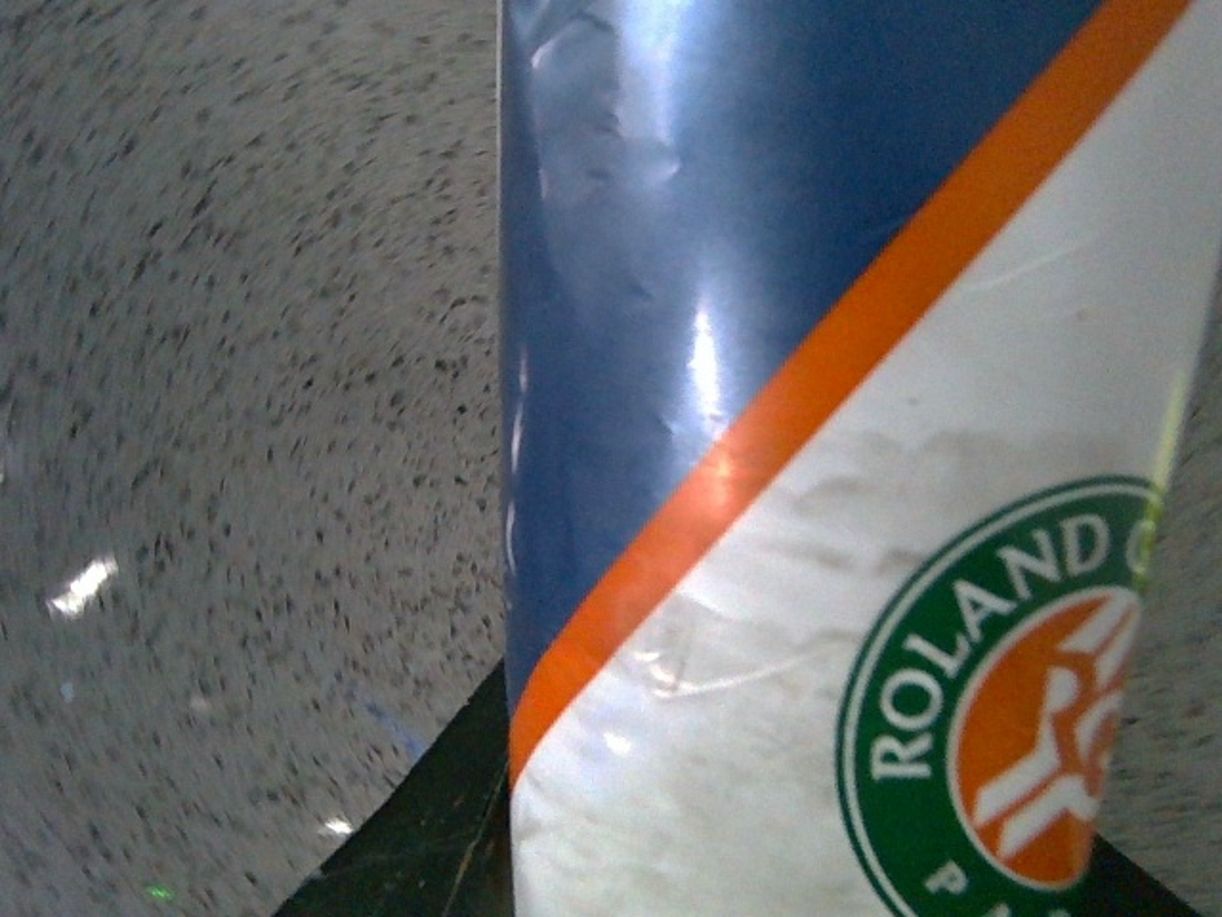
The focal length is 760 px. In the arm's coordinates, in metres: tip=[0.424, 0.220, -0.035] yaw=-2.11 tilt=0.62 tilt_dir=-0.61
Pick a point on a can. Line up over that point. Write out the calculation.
Can: at (860, 268)
Where the gripper would land: (671, 638)
Offset right in the picture: about 0.007 m
Offset up in the picture: about 0.032 m
Picture right, in the arm's axes = (cos(yaw), sin(yaw)) = (cos(-2.11), sin(-2.11)) = (-0.513, -0.858)
Picture up, in the arm's axes = (-sin(yaw), cos(yaw)) = (0.858, -0.513)
Move = offset right * picture right + offset up * picture up = 0.007 * (-0.513, -0.858) + 0.032 * (0.858, -0.513) = (0.024, -0.022) m
Goal = tip + move = (0.424, 0.220) + (0.024, -0.022) = (0.448, 0.198) m
Distance to move = sqrt(0.024^2 + (-0.022)^2) = 0.033 m
Lined up to begin with (within 0.02 m)? 0.033 >= 0.02, so no
